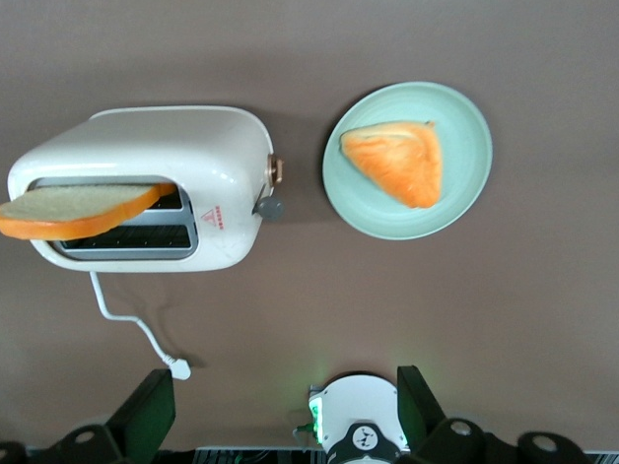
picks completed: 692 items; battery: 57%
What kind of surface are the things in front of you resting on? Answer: A plain brownish-grey surface.
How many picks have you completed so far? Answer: 692 items
Find the distance between the bread slice @ x=78, y=208 and the camera. Report lengths in meters. Just the number. Answer: 0.289
I need to know: is point x=307, y=239 nearer the camera than point x=254, y=160 is? Answer: No.
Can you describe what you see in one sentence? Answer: A white toaster with a slice of bread in it sits beside a pale green plate holding a triangular piece of golden-brown food, with my dark gripper fingers at the bottom edge.
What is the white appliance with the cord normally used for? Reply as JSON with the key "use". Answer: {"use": "toasting bread"}
